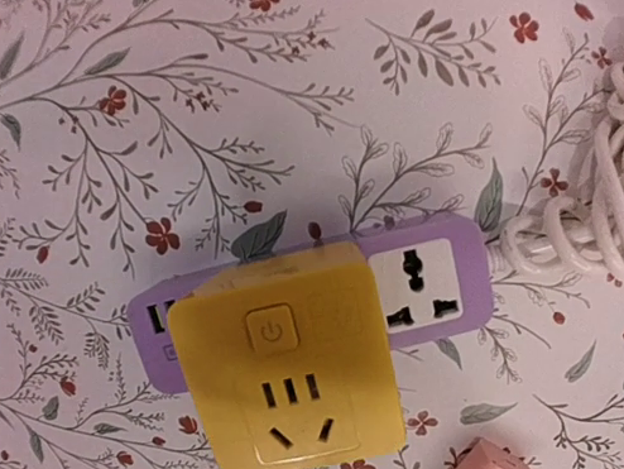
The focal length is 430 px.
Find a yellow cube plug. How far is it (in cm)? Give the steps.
Position in the image: (282, 344)
Opposite edges: (190, 388), (387, 342)
Size in the image = √((387 - 190)² + (388 - 342)²) = 202 px
Actual size ≈ 5.7 cm
Distance = focal length · actual size / size in the image = 430 · 5.7 / 202 = 12.1 cm
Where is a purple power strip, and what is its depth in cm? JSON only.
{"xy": [149, 306], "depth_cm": 17.7}
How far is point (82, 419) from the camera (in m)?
0.225
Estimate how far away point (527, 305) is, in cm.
20.3
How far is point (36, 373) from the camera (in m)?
0.220
